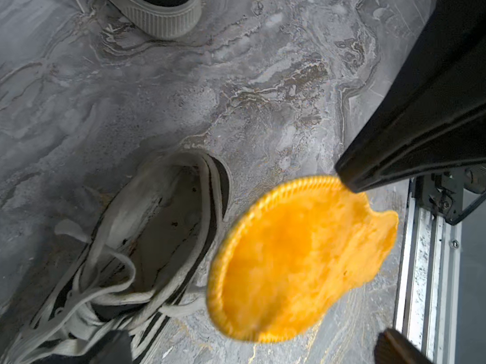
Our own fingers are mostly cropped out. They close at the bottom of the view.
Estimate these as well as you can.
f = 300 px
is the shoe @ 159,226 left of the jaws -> yes
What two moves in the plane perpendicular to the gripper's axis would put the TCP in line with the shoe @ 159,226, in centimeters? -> 8.7 centimeters left, then 7.0 centimeters down
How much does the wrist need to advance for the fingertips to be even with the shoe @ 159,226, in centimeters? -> roughly 16.0 centimeters
